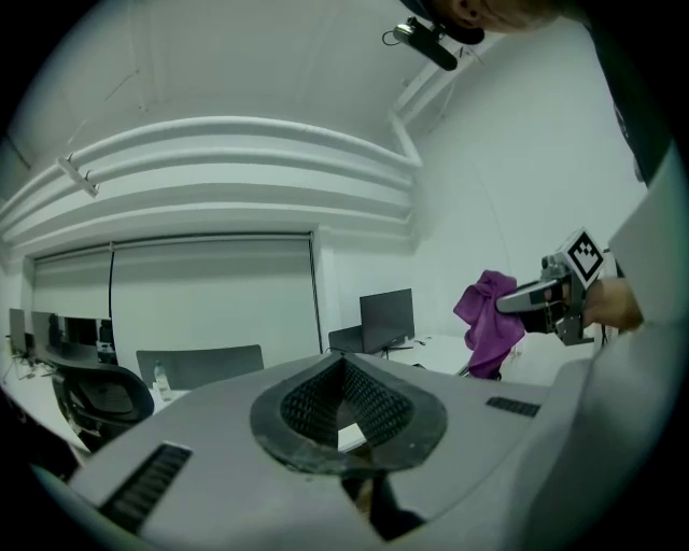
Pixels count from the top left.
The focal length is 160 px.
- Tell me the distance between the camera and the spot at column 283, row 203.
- 1.120 m
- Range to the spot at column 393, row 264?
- 1.474 m
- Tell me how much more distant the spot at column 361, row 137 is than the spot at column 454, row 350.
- 0.578 m
